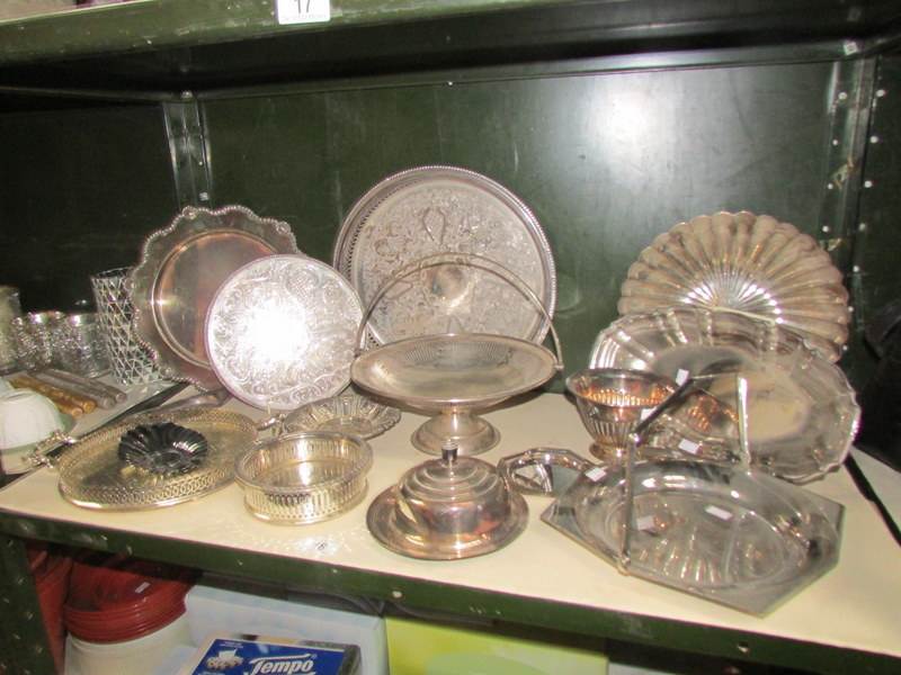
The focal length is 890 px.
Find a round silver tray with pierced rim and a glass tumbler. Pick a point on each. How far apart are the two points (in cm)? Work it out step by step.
Round silver tray with pierced rim: pixel (439, 230), depth ≈ 115.0 cm
Glass tumbler: pixel (121, 329), depth ≈ 120.4 cm
Gap in the image plane ≈ 45.2 cm
Depth gap = 120.4 - 115.0 = 5.4 cm
Straight-line distance = √(gap in the image plane² + depth gap²) = √(45.2² + 5.4²) = 45.5 cm
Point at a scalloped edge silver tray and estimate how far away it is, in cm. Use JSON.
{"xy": [155, 266], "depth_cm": 117.2}
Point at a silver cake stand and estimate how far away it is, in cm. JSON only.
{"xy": [454, 368], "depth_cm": 108.1}
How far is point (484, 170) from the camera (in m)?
1.151
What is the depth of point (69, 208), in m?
1.369
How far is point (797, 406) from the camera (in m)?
0.945
